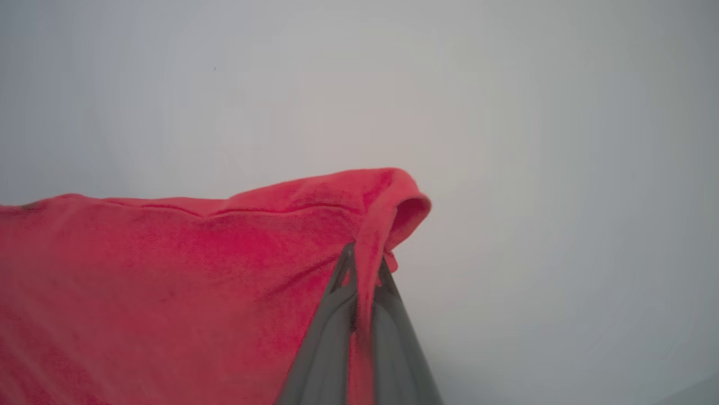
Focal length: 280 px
Operator: From the spot at pixel (x=669, y=307), how far is the spot at pixel (x=654, y=261)?
1: 1 centimeter 2: 3 centimeters 3: 6 centimeters 4: 13 centimeters
Robot: 3
Operator: Tell me how far into the scene the spot at pixel (x=669, y=307) sits, measured from the camera.
1: 58 centimeters 2: 13 centimeters 3: 27 centimeters
Robot: 3
Operator: What's the distance to the spot at pixel (x=654, y=261) from the camera position?
1: 26 centimeters 2: 56 centimeters
Robot: 1
